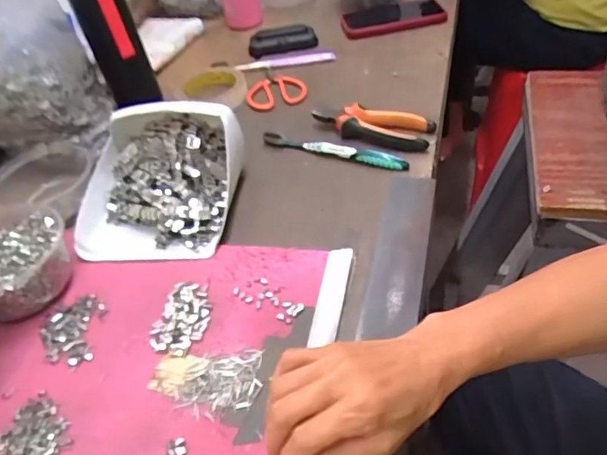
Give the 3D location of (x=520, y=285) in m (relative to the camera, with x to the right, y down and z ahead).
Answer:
(0.168, 0.045, 0.396)

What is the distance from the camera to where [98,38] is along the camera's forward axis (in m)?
0.674

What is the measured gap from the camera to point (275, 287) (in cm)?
48.3

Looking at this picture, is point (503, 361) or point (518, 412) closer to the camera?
point (503, 361)

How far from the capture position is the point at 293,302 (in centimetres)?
46.5

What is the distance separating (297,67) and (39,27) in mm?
337

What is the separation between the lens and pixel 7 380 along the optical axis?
0.461 metres

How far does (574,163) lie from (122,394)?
1.772ft

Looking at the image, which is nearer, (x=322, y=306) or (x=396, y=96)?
(x=322, y=306)

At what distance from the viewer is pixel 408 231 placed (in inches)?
20.33

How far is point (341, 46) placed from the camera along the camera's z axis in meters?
0.826

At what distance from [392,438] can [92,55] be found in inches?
23.41

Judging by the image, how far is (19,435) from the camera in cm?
41.8

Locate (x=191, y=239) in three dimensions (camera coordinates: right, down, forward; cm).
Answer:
(-10.9, 1.2, 53.5)

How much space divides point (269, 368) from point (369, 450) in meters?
0.118

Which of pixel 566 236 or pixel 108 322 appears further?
pixel 566 236

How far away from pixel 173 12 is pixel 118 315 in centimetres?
69.5

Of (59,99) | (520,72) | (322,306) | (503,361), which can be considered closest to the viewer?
(503,361)

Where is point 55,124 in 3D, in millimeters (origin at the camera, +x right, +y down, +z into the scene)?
(-282, -118, 632)

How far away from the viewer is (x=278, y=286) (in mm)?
484

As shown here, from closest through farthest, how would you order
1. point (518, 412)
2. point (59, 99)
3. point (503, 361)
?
point (503, 361)
point (518, 412)
point (59, 99)

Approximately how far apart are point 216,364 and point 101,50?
0.457 metres

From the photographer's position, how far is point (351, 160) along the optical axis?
61.1cm
